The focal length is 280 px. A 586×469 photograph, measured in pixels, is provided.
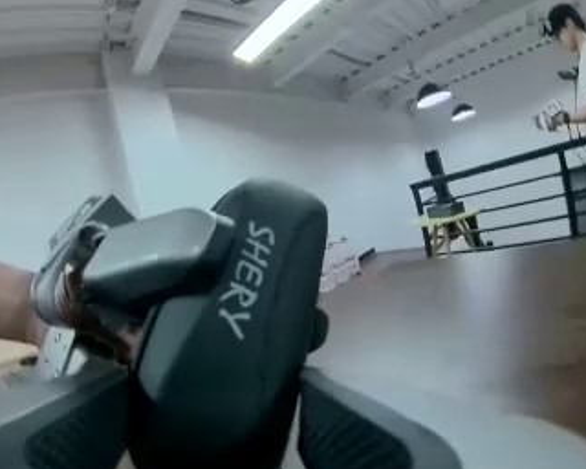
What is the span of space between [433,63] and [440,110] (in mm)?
1140

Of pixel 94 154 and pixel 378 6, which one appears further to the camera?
pixel 378 6

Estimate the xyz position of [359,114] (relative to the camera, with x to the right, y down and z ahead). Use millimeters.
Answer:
(1217, -2040, 4696)

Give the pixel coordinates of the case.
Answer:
[226,350]

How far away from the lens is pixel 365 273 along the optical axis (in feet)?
12.13

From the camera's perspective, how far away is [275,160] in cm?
329.4

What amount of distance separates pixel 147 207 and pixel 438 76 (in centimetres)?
565.2

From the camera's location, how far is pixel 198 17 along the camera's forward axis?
202.6 centimetres

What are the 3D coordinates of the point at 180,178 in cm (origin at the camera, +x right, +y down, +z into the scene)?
(-94.3, -48.3, 219.0)

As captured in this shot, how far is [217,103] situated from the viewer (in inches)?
111.64

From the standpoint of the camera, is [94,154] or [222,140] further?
[222,140]

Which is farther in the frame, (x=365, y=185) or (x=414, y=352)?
(x=365, y=185)

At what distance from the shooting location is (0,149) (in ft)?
4.42

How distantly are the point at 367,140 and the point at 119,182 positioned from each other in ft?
13.10

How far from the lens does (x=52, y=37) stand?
4.772 ft

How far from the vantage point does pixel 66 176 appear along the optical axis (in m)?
1.73

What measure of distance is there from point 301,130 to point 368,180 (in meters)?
1.47

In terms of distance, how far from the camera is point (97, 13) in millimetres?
1510
